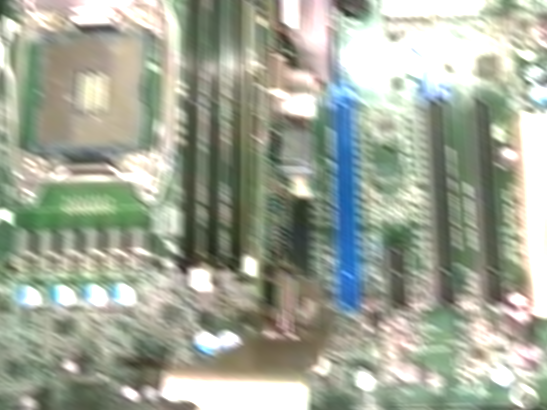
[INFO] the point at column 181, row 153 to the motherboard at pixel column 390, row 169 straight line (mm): 94
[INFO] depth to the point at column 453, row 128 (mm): 252
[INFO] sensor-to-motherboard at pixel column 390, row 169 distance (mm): 253
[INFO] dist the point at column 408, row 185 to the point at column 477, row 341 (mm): 73
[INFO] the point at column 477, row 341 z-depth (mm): 242
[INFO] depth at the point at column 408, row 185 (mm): 252
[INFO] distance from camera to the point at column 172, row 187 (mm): 265
